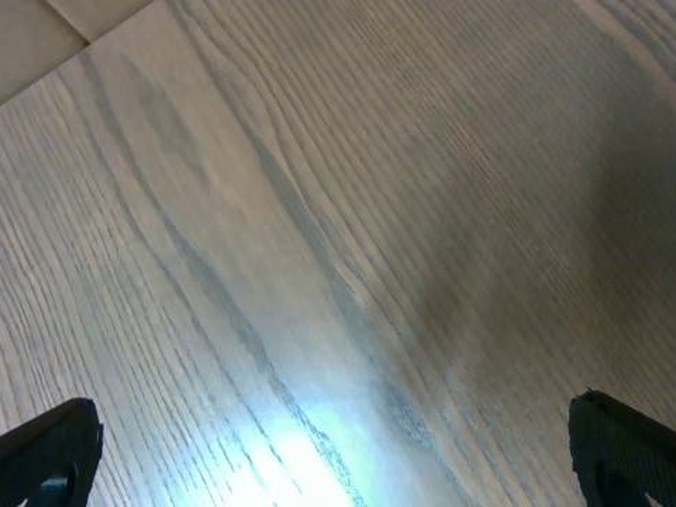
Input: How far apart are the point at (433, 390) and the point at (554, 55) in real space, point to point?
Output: 0.186m
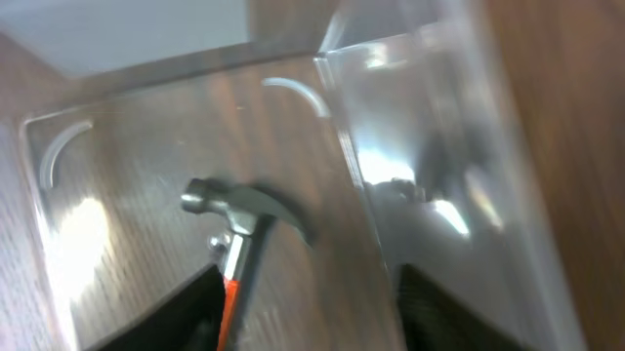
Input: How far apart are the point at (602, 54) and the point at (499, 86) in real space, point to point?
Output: 0.079m
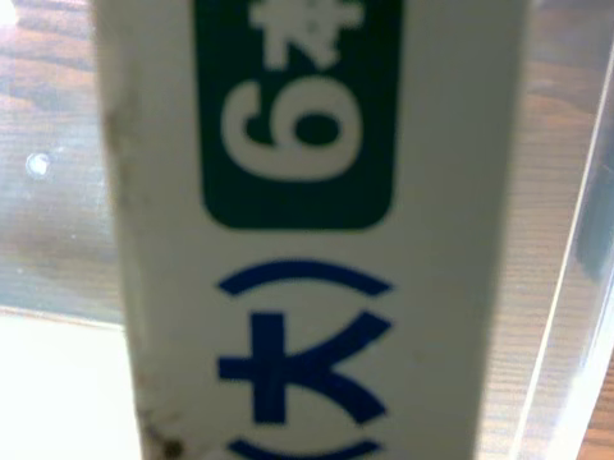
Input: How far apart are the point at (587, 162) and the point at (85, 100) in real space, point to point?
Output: 0.244m
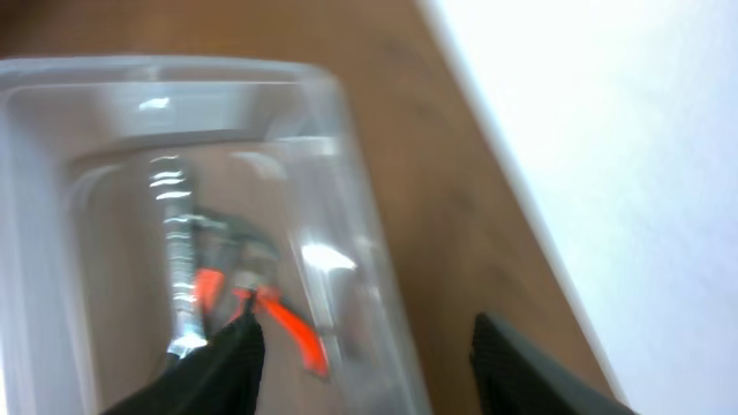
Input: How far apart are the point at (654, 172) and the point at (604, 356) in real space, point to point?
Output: 0.229m
